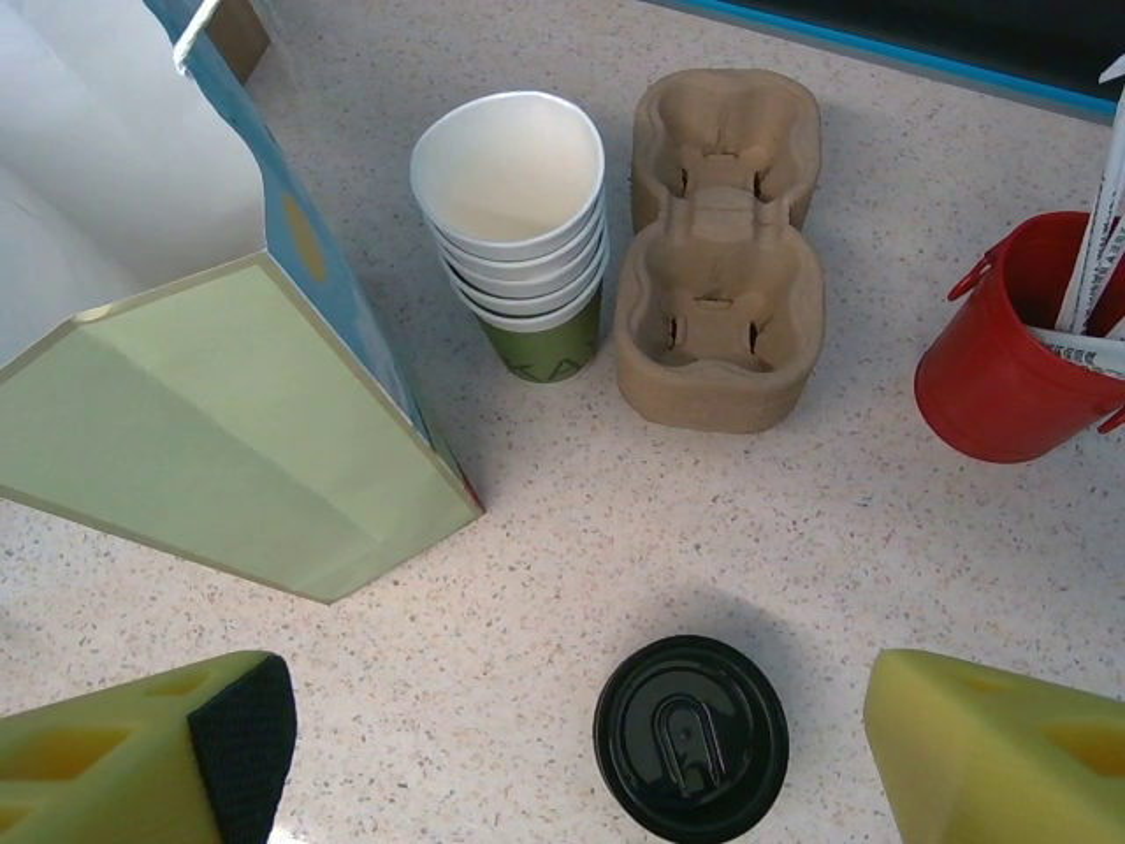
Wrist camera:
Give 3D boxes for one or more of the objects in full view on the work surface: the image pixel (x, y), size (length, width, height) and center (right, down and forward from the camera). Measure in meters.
- stacked paper cup: [507, 187], [0.085, 0.085, 0.170], [-0.017, -0.081, 0.387] m
- brown cardboard cup carrier: [719, 326], [0.123, 0.103, 0.102], [0.087, -0.050, 0.401] m

